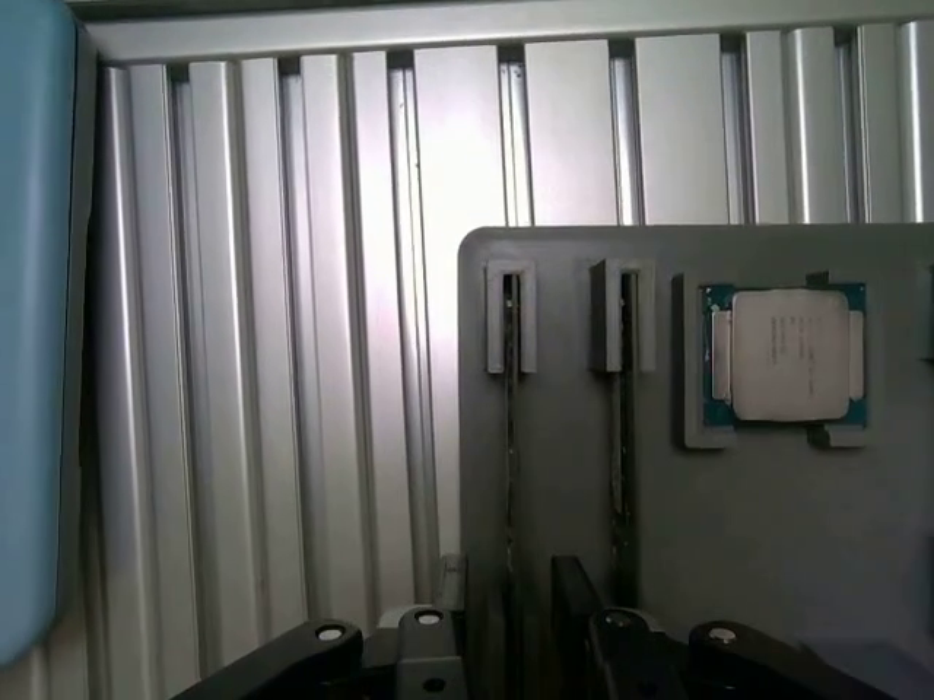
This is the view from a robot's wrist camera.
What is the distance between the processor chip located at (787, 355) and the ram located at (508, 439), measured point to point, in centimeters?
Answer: 9.4
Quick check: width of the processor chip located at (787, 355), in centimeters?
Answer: 5.1
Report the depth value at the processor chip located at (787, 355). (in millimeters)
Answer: 183
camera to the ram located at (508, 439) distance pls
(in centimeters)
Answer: 19.6
